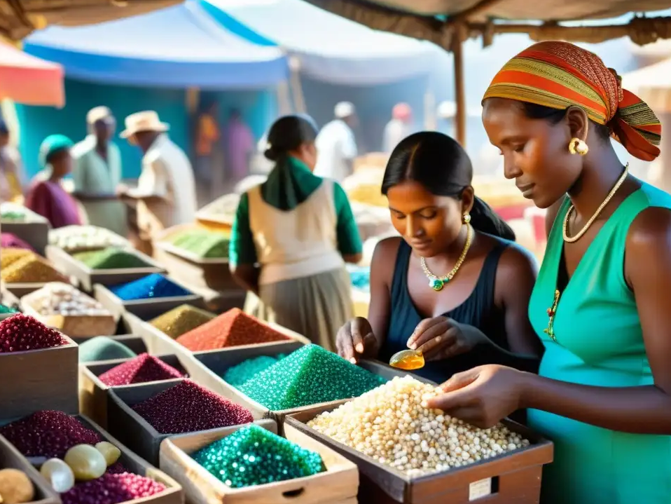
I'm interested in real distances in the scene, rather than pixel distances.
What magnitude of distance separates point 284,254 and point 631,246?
229 centimetres

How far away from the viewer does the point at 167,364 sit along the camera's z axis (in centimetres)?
217

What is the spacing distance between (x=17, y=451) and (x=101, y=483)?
0.49 feet

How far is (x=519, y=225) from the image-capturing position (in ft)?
19.0

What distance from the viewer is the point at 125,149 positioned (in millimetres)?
11528

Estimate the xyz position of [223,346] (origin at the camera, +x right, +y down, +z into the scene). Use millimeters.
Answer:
(-360, 305, 2365)

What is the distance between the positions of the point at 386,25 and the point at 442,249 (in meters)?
1.27

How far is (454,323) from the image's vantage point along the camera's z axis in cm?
175

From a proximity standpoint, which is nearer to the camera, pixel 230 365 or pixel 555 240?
pixel 555 240

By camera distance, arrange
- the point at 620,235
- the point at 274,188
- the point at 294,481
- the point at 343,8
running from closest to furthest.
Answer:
the point at 294,481 < the point at 620,235 < the point at 343,8 < the point at 274,188

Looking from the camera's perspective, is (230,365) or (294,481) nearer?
(294,481)

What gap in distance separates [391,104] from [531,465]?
1385 cm

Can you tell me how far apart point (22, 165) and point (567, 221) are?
35.0ft

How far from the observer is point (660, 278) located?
125 cm

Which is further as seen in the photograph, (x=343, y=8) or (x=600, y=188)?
(x=343, y=8)

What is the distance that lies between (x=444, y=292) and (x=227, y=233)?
2836 mm

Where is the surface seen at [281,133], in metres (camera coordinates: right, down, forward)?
(-0.25, -0.56, 3.49)

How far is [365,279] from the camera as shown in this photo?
4.33 m

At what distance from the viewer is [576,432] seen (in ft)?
4.85

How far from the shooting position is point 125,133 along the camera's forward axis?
661cm

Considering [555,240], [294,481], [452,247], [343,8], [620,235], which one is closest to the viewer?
[294,481]

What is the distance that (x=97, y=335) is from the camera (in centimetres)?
289

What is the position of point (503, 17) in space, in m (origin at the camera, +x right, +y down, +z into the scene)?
(0.69, -0.96, 3.00)
